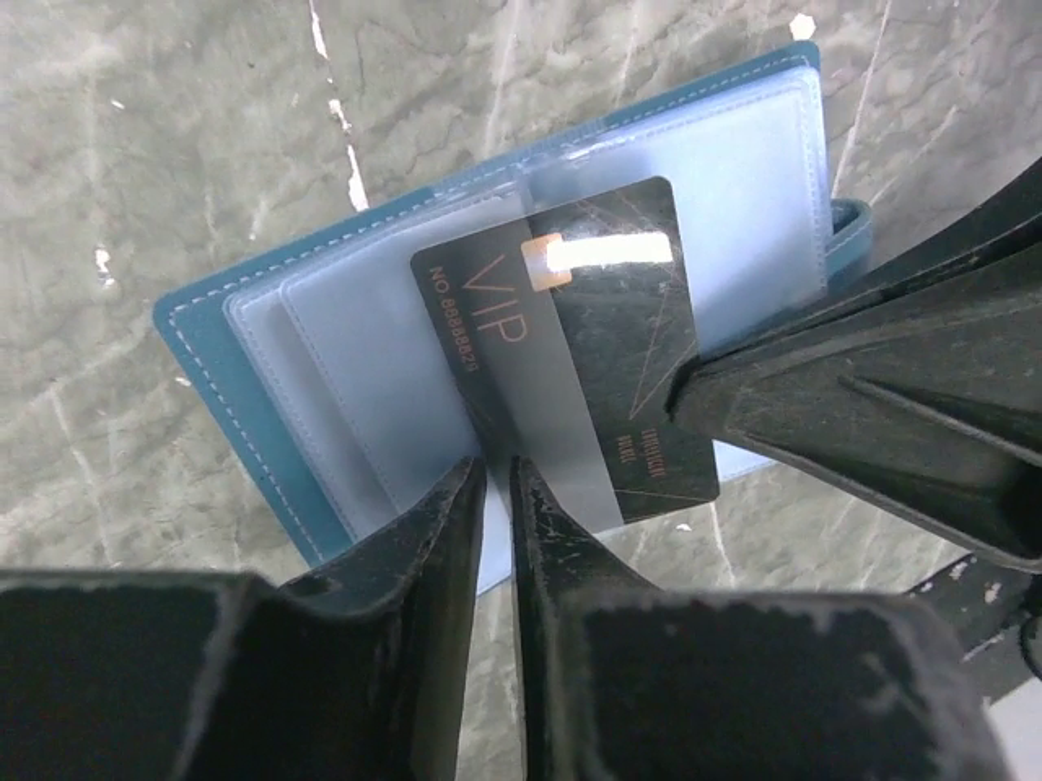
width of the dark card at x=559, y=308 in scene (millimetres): 53
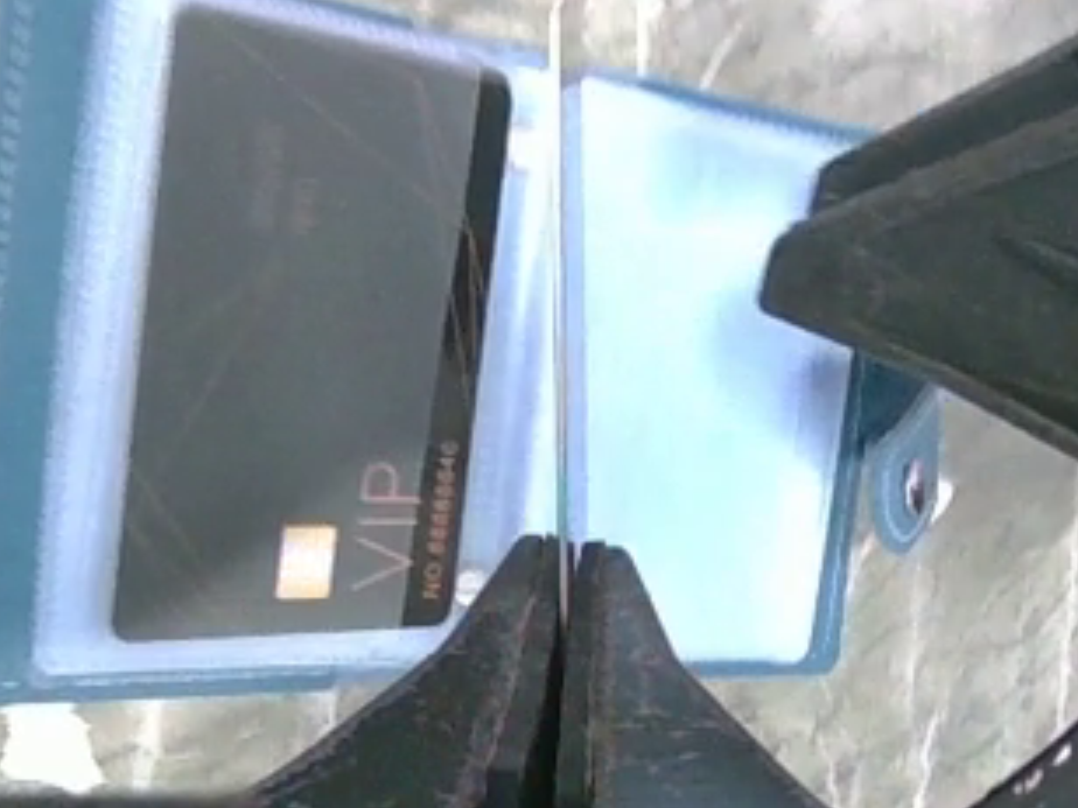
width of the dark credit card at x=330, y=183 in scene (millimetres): 51
